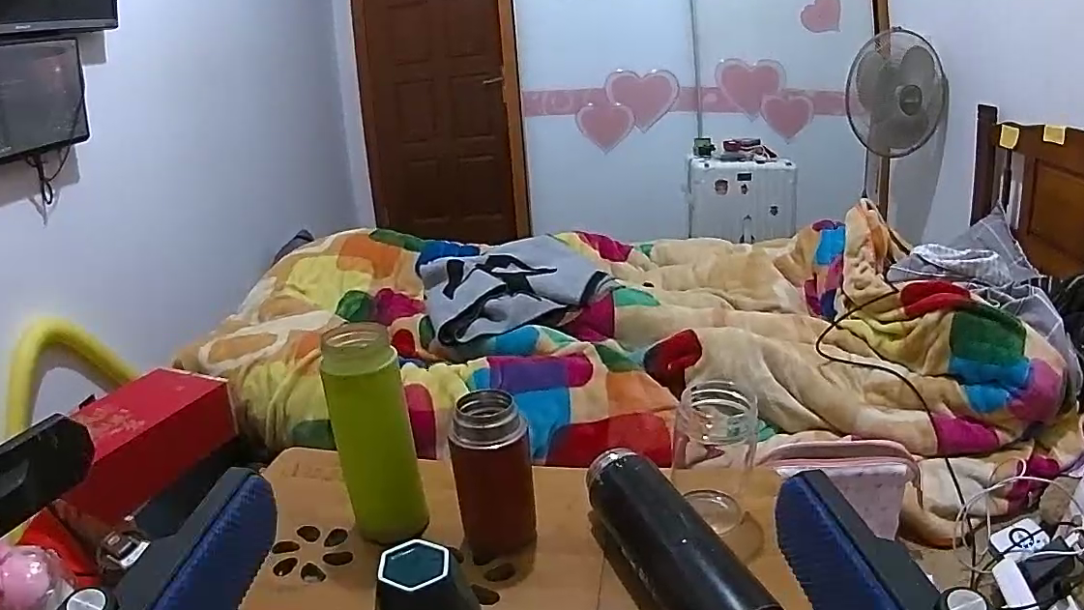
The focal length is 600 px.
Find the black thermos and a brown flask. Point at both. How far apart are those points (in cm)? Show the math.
Black thermos: at (685, 559), depth ≈ 35.9 cm
Brown flask: at (493, 477), depth ≈ 43.0 cm
Difference in the image plane ≈ 13.5 cm
Depth difference = 43.0 − 35.9 = 7.1 cm
Total distance = √(difference in the image plane² + depth difference²) = √(13.5² + 7.1²) = 15.3 cm
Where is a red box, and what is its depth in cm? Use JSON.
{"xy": [148, 438], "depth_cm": 64.7}
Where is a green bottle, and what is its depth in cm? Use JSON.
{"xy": [372, 433], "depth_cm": 44.3}
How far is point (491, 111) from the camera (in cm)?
297.8
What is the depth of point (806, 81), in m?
2.097
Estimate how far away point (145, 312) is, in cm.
160.7
